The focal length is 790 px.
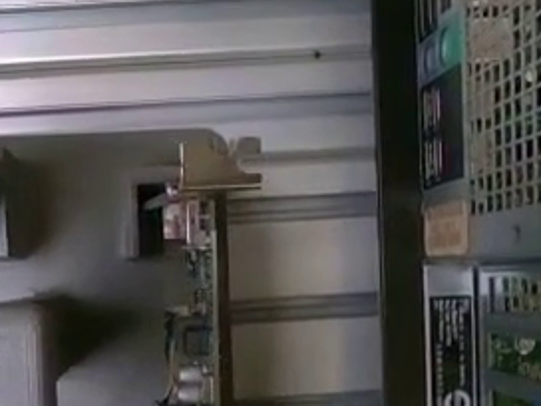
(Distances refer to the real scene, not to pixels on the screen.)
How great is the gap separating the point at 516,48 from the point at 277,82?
10.8 centimetres

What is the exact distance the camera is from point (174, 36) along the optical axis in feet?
1.038

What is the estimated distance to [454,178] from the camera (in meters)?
0.276

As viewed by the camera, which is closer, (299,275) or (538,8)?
(538,8)

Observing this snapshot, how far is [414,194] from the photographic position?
30.4 centimetres

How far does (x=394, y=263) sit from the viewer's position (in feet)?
0.988

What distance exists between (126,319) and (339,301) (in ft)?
0.277

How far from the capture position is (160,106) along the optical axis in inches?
12.31

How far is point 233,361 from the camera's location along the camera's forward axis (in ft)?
1.008

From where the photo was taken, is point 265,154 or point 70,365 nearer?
point 70,365

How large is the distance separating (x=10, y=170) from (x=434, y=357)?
16.9 centimetres

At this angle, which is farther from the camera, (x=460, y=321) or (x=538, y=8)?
(x=460, y=321)

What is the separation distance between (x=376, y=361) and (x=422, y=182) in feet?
0.235

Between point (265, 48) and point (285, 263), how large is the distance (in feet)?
0.278

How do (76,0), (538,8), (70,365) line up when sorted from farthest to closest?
1. (76,0)
2. (70,365)
3. (538,8)

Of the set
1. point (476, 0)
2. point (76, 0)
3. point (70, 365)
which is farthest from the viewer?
point (76, 0)

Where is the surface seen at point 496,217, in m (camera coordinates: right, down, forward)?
(0.066, 0.005, 0.244)

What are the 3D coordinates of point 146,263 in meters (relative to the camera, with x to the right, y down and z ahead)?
(-0.048, 0.023, 0.299)

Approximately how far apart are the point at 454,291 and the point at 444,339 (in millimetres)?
18

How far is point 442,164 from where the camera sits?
28.5 cm

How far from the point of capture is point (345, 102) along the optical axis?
324 mm

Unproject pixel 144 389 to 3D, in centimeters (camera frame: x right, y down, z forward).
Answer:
(-4.8, 7.1, 29.3)

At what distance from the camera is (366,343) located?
0.315 meters
